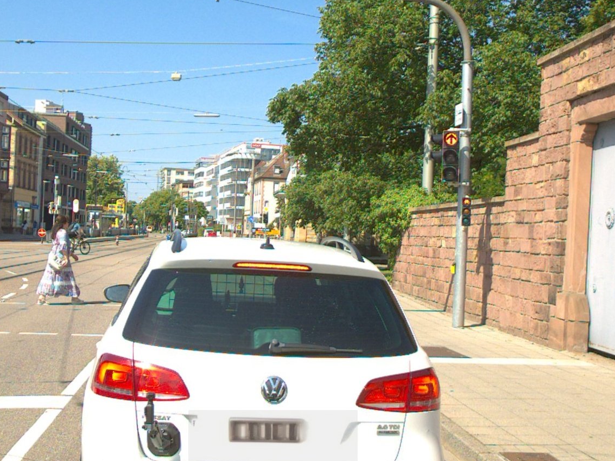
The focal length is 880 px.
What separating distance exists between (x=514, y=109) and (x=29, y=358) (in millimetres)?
14515

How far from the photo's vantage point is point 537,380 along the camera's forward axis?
9.04 metres

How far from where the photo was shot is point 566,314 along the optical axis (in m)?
12.0

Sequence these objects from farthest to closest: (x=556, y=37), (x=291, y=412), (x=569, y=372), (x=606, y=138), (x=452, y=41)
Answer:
1. (x=452, y=41)
2. (x=556, y=37)
3. (x=606, y=138)
4. (x=569, y=372)
5. (x=291, y=412)

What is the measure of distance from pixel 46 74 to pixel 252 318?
4012cm

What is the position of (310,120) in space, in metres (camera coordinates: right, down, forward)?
(0.07, -3.46, 28.91)

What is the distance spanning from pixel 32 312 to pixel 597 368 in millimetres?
9054

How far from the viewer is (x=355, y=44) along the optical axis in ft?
77.3

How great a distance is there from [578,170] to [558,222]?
800mm

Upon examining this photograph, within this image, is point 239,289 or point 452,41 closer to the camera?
point 239,289

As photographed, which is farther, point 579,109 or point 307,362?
point 579,109

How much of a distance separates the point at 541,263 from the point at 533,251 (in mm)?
549

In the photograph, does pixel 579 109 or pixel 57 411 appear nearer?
pixel 57 411

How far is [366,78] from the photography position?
2339 centimetres

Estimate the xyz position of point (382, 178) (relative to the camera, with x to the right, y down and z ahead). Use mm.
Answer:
(3488, -2337, 41452)

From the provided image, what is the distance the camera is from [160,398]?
362cm

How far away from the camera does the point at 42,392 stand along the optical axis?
25.3ft

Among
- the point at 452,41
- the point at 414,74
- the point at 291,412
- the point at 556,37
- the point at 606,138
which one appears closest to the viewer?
the point at 291,412

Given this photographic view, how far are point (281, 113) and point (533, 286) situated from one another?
52.2 ft

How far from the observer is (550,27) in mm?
23496

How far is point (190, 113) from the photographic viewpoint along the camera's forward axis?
57.7 metres

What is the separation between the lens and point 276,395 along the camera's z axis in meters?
3.60

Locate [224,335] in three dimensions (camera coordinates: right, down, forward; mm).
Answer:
(-351, 423, 3675)
